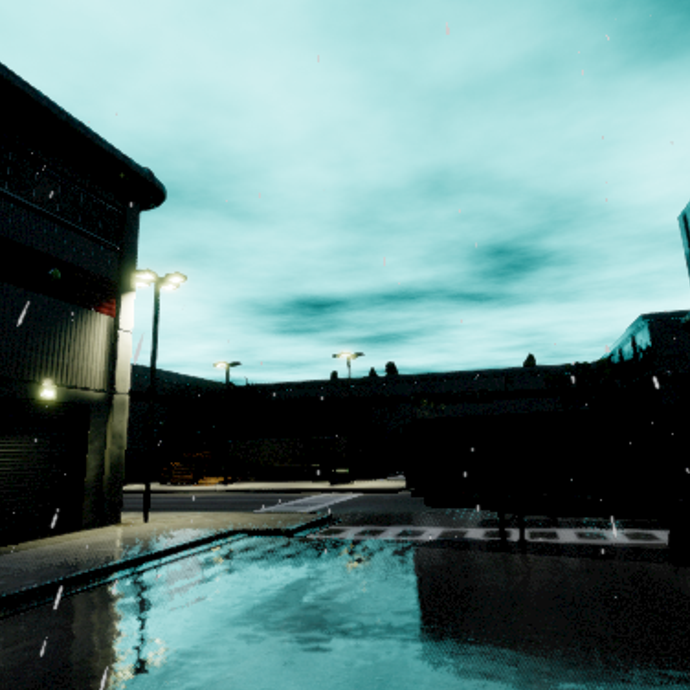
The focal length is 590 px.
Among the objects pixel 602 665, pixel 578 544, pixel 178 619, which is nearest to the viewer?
pixel 602 665

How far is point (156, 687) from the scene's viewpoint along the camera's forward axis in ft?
24.9

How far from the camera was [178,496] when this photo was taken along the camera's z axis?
41416mm

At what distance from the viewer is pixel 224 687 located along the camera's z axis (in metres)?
7.55

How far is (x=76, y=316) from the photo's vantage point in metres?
21.2

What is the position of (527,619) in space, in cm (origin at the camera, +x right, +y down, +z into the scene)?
(296, 443, 1020)

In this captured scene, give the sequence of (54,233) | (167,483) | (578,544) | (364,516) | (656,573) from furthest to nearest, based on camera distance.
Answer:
(167,483), (364,516), (54,233), (578,544), (656,573)

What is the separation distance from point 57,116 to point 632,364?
247 ft

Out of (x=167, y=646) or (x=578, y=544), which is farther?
(x=578, y=544)

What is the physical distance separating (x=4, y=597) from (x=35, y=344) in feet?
33.2

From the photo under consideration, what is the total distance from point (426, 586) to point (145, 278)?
17.2 meters

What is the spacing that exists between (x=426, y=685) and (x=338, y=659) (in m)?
1.44

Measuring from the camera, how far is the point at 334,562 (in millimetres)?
15586

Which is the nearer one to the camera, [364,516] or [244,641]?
[244,641]

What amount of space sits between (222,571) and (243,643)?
226 inches

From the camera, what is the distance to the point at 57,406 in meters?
20.7

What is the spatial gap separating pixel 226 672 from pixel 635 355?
74209mm

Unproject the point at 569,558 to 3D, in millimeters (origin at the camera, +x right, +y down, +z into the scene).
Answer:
(5558, 5233, 15410)

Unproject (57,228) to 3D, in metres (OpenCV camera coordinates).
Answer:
(-10.38, -4.26, 20.49)

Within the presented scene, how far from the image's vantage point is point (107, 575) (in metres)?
14.1

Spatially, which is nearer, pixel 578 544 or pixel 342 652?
pixel 342 652

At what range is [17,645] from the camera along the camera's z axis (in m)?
9.32
